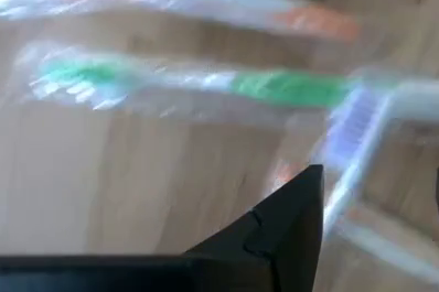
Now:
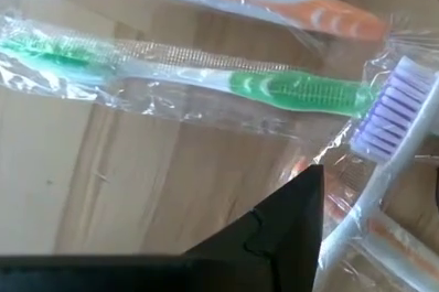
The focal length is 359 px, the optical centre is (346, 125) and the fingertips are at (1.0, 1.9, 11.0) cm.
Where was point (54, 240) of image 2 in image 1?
[87, 230]
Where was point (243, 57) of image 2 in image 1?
[240, 62]
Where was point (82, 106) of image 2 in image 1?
[104, 114]
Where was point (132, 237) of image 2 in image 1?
[154, 222]
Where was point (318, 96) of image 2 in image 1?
[306, 92]
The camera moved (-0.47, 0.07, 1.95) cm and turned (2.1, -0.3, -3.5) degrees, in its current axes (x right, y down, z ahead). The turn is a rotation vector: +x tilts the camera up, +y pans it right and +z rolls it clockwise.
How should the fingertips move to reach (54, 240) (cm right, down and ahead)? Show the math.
Match in image 1: (87, 230)
Lens distortion: small
With the camera's turn undone = (87, 230) rotated by (-2.1, 0.3, 3.5) degrees = (81, 228)
Shift in x = 81 - 54 = 27 px
Pixels from centre = 81 - 346 = -265 px
Depth = (focal length * move right - pixels from centre * move ahead) / shift = (359 * (-0.47) - (-265) * 1.95) / 27 = (-168.73 - (-516.75)) / 27 = 348.02 / 27 = 12.9 cm
Right of the camera: about -10.7 cm
Down from the camera: about 4.2 cm
Offset = (right, down, depth) - fingertips = (-10.7, 4.2, 12.9) - (1.0, 1.9, 11.0) = (-11.7, 2.3, 1.9) cm
Between the fingers? no
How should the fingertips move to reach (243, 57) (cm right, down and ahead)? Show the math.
Match in image 1: (240, 62)
Lens distortion: small
With the camera's turn undone = (240, 62) rotated by (-2.1, 0.3, 3.5) degrees = (246, 69)
Shift in y = 69 - 57 = 12 px
Pixels from centre = 69 - 125 = -56 px
Depth = (focal length * move down - pixels from centre * move ahead) / shift = (359 * 0.07 - (-56) * 1.95) / 12 = (25.13 - (-109.2)) / 12 = 134.33 / 12 = 11.2 cm
Right of the camera = (x - centre x) * depth / focal length = (243 - 346) * 11.2 / 359 = -3.2 cm
Down from the camera = (y - centre y) * depth / focal length = (57 - 125) * 11.2 / 359 = -2.1 cm
Offset = (right, down, depth) - fingertips = (-3.2, -2.1, 11.2) - (1.0, 1.9, 11.0) = (-4.2, -4.0, 0.2) cm
Between the fingers? no
